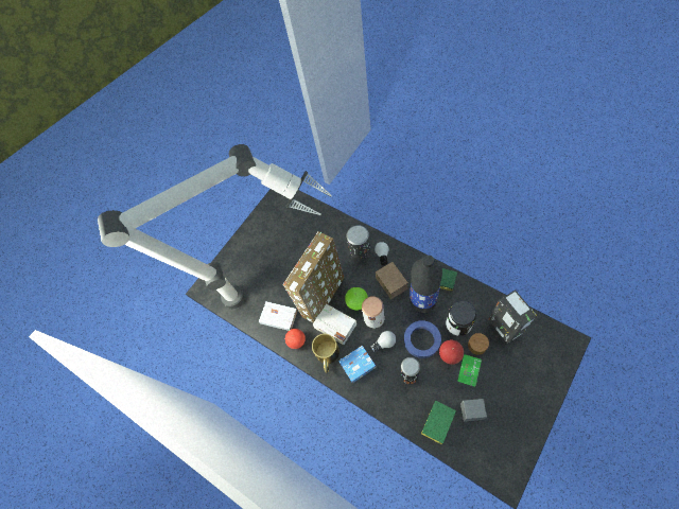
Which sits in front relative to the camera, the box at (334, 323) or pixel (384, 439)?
the box at (334, 323)
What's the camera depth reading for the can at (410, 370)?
4.3 feet
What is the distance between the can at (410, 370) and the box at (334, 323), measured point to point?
1.0 feet
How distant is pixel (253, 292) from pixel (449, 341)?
2.2 feet
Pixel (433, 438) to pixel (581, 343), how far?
1.8 feet
